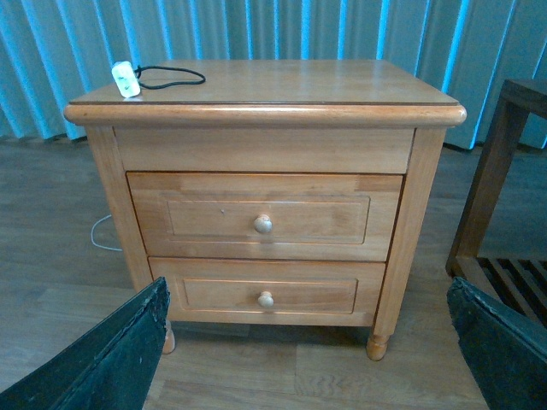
**I'm wondering how far point 530,277 is from point 527,63. [centimeters]**
106.0 centimetres

**Find the depth of point 86,213. [centimeters]**
113.4 centimetres

**How far does the camera sit from point 294,26 (centimeters)?**
139.1 centimetres

**please estimate depth for point 73,219
[centimeters]**
109.9 centimetres

